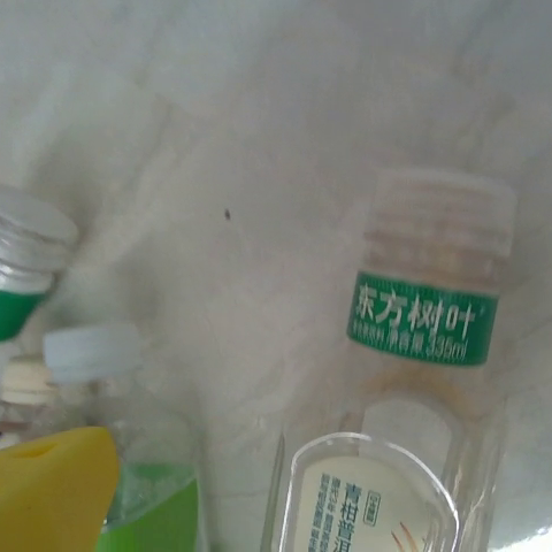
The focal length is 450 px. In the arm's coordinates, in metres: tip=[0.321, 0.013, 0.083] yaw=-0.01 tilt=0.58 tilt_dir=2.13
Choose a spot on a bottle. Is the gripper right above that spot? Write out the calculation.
Bottle: at (154, 516)
Spot straight below the gripper: (399, 384)
Error right in the picture ≈ -0.083 m
Error up in the picture ≈ -0.048 m
Picture right, in the arm's axes = (cos(yaw), sin(yaw)) = (cos(-0.01), sin(-0.01)) = (1.000, -0.010)
Picture up, in the arm's axes = (-sin(yaw), cos(yaw)) = (0.010, 1.000)
Move = error right × picture right + error up × picture up = -0.083 × (1.000, -0.010) + (-0.048) × (0.010, 1.000) = (-0.083, -0.047) m
Target = tip + move = (0.321, 0.013) + (-0.083, -0.047) = (0.238, -0.034) m
Distance to move = √((-0.083)² + (-0.047)²) = 0.095 m
Lined up (within 0.02 m)? 0.095 ≥ 0.02, so no
